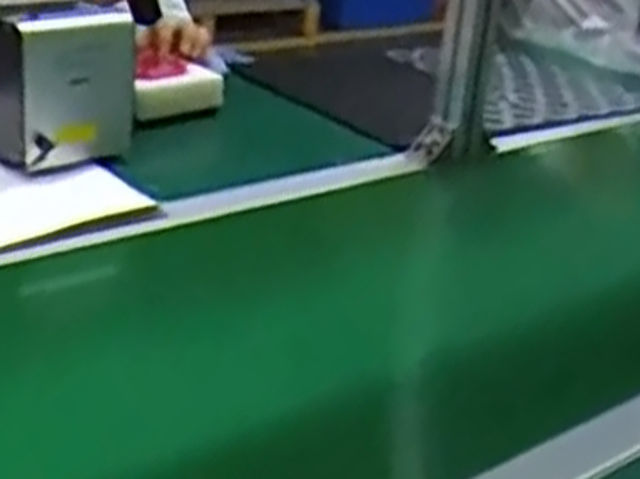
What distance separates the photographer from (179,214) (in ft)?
3.53

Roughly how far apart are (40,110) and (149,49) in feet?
0.93

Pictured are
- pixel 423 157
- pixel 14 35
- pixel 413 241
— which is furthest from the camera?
pixel 413 241

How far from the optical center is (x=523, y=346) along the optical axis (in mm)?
1345

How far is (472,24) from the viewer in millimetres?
1119

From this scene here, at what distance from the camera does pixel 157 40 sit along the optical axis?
130.5 cm

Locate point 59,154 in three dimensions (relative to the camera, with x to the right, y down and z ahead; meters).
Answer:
(-0.254, -0.083, 1.087)

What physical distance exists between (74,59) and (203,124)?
268mm

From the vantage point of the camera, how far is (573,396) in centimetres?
134.2

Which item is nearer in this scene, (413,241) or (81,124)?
(81,124)

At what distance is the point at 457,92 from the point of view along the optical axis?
115.0 centimetres

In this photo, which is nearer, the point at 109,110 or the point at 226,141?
the point at 109,110

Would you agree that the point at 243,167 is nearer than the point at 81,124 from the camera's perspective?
No

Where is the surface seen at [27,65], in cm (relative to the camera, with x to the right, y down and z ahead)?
(-27.1, -16.1, 103.4)

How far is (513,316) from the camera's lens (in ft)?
4.37

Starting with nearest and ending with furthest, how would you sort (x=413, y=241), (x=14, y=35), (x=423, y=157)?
1. (x=14, y=35)
2. (x=423, y=157)
3. (x=413, y=241)

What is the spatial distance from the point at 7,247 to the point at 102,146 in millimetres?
136

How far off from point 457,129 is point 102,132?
365 mm

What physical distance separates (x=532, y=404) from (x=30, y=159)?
68.6 centimetres

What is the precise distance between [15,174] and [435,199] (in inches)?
18.19

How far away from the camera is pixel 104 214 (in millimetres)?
1059

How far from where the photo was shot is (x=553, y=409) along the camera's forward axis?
4.497 feet

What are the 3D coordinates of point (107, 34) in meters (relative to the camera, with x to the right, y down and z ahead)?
(-0.203, -0.196, 1.065)
